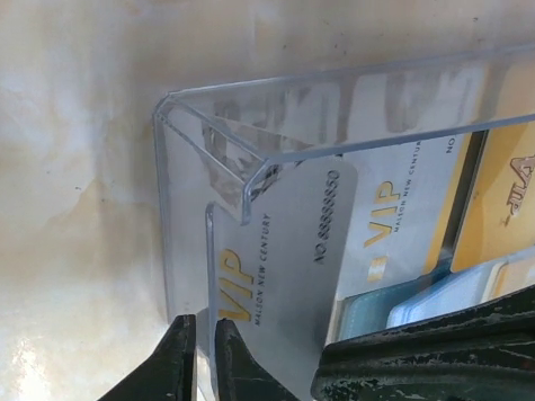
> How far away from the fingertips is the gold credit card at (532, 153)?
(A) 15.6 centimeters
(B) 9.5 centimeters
(A)
